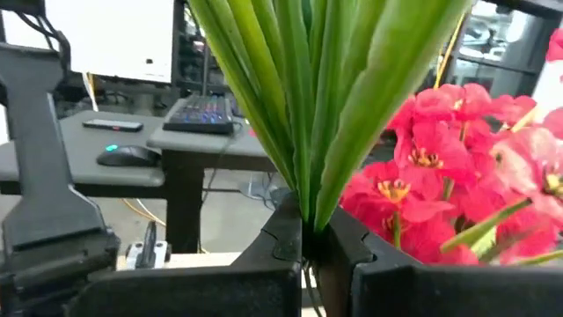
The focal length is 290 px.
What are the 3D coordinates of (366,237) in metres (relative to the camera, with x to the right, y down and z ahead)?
(0.020, 0.019, 0.071)

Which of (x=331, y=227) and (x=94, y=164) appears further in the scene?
(x=94, y=164)

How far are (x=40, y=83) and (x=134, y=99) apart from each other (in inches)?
105.50

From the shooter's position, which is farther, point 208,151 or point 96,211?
point 208,151

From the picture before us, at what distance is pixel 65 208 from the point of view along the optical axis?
0.269 metres

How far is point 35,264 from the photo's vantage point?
9.13 inches

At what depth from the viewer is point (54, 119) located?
31.7cm

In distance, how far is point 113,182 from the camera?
0.588 meters

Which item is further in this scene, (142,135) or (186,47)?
(186,47)

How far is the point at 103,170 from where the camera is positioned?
600 mm

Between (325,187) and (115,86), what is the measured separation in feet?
10.007

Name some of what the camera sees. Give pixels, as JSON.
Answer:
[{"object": "bundled green stems", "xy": [304, 167]}]

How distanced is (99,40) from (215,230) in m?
1.911

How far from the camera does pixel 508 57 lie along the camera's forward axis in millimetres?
3410

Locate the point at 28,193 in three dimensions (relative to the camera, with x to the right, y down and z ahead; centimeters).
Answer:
(-23.8, 3.1, 26.0)

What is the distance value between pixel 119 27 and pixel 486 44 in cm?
392.8

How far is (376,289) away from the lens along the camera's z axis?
0.050m

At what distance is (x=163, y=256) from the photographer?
0.432 meters
